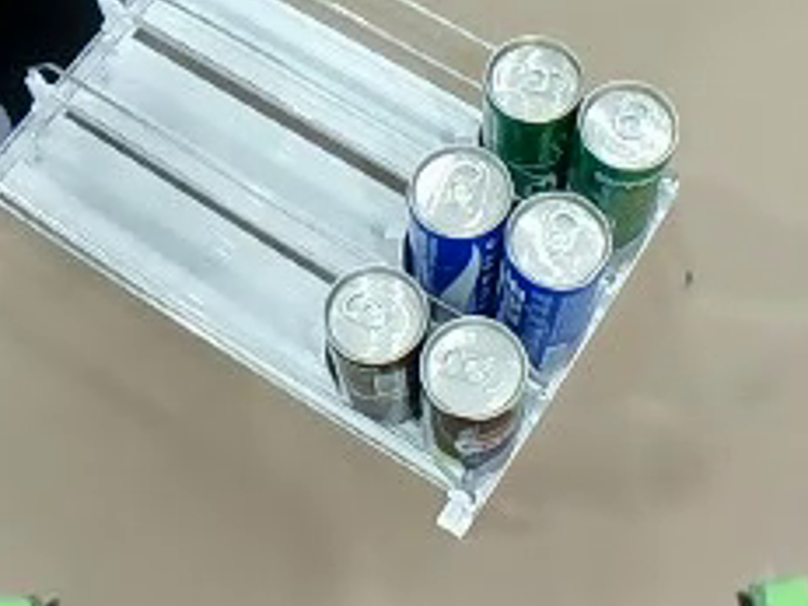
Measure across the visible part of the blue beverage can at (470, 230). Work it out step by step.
True size ≈ 4.4 cm
Endpoints: (412, 228), (503, 232)
Size in pixels = √((503 - 412)² + (232 - 228)²) = 91 px
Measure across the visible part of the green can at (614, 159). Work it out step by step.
True size ≈ 4.4 cm
Endpoints: (578, 147), (661, 175)
Size in pixels = √((661 - 578)² + (175 - 147)²) = 88 px
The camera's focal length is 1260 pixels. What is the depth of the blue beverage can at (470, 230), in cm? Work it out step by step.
Depth = focal length × true size / size in pixels = 1260 × 4.4 / 91 = 60.9 cm
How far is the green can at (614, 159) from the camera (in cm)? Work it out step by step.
Depth = focal length × true size / size in pixels = 1260 × 4.4 / 88 = 63.0 cm
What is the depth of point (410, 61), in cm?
80.8
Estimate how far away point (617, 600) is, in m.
0.67
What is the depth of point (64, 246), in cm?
76.0
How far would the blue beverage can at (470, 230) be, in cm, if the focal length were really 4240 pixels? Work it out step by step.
Depth = focal length × true size / size in pixels = 4240 × 4.4 / 91 = 205.0 cm
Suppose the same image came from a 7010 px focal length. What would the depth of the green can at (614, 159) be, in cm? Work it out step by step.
Depth = focal length × true size / size in pixels = 7010 × 4.4 / 88 = 350.5 cm
